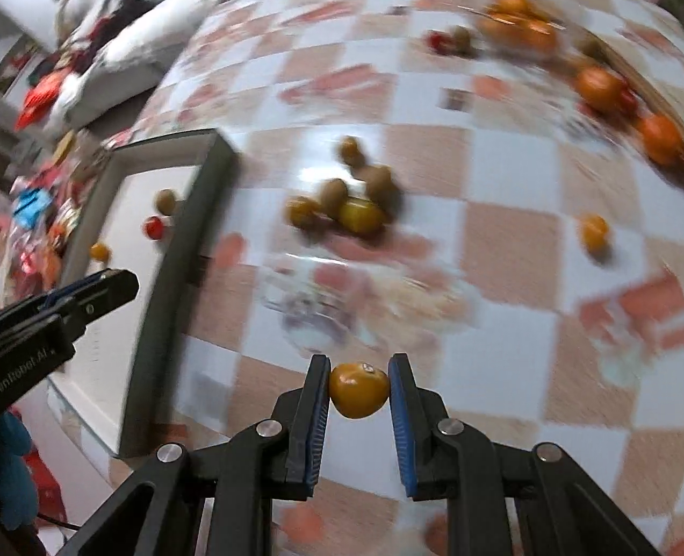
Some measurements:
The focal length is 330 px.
farther target (the checkered table near x=499, y=237, the tray near x=113, y=237) - The tray
measured depth of point x=116, y=85 - 1233 mm
closer one (the orange-yellow fruit near x=358, y=389, point x=580, y=385) - The orange-yellow fruit near x=358, y=389
farther object (point x=583, y=419 | point x=249, y=341) - Point x=249, y=341
which farther point x=278, y=209 vs point x=279, y=535 - Point x=278, y=209
straight-line distance the checkered table near x=499, y=237 to the tray near x=113, y=237 - 381 mm
sensor-to-point x=583, y=141 distance - 181 mm
